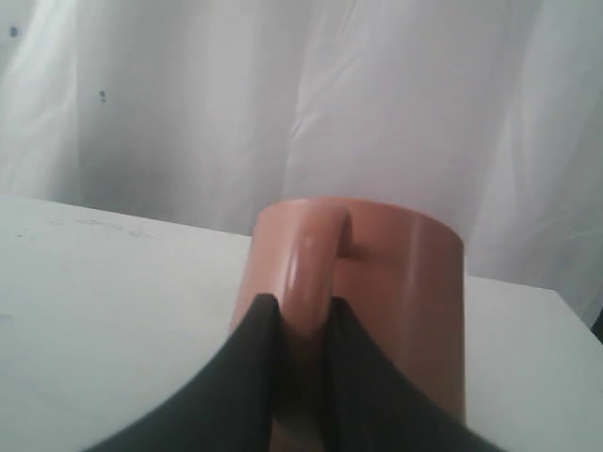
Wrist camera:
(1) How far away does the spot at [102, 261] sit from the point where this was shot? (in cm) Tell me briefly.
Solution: 39.8 centimeters or so.
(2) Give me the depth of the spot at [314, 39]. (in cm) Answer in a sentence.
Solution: It's 49.6 centimeters away.
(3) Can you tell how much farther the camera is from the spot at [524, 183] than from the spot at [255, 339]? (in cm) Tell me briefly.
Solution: About 45.6 centimeters further away.
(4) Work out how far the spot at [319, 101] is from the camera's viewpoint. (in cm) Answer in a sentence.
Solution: The camera is 52.0 centimeters from the spot at [319, 101].
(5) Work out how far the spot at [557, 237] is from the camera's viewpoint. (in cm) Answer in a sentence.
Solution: Its depth is about 56.9 centimeters.
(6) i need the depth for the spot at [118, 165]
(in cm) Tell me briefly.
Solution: Roughly 55.2 centimeters from the viewpoint.
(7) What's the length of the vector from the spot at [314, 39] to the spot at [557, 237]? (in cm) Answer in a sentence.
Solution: That's roughly 37.5 centimeters.
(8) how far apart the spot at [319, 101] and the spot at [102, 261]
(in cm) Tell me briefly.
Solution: ~28.0 centimeters
